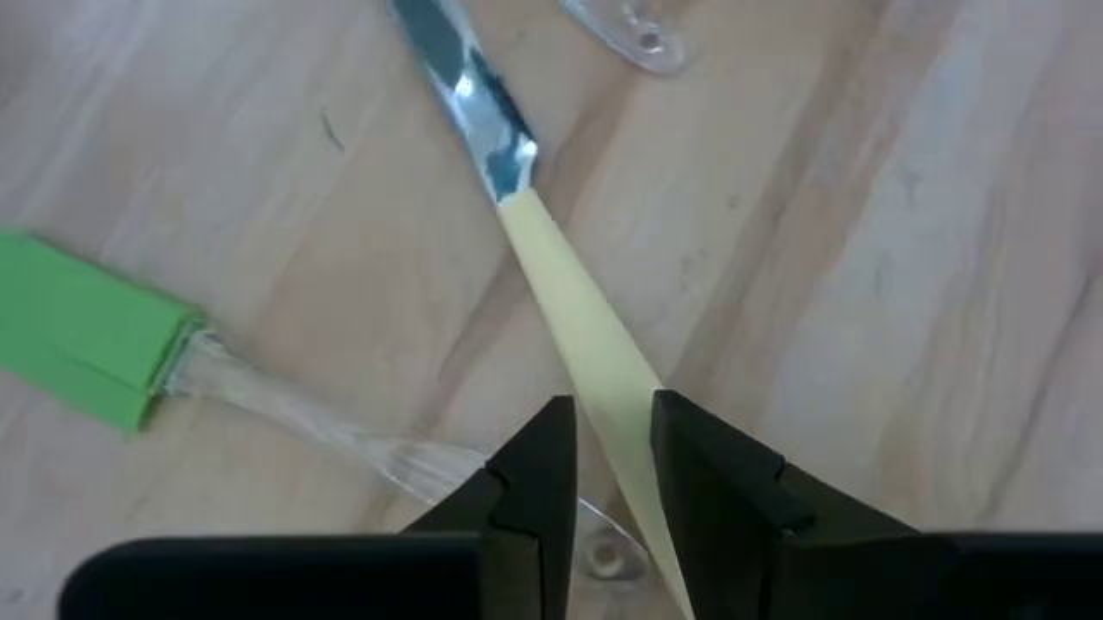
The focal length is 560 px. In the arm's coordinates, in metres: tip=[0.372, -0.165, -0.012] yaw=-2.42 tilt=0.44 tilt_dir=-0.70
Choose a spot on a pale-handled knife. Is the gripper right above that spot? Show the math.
Pale-handled knife: at (578, 328)
Spot straight below the gripper: (607, 412)
Error right in the image ≈ -0.005 m
Error up in the image ≈ 0.016 m
Image right, in the arm's axes = (cos(yaw), sin(yaw)) = (cos(-2.42), sin(-2.42)) = (-0.751, -0.661)
Image up, in the arm's axes = (-sin(yaw), cos(yaw)) = (0.661, -0.751)
Move = error right × image right + error up × image up = -0.005 × (-0.751, -0.661) + 0.016 × (0.661, -0.751) = (0.014, -0.009) m
New position = tip + move = (0.372, -0.165) + (0.014, -0.009) = (0.386, -0.174) m
Distance to move = √(0.014² + (-0.009)²) = 0.017 m
Lined up (within 0.02 m)? 0.017 < 0.02, so yes
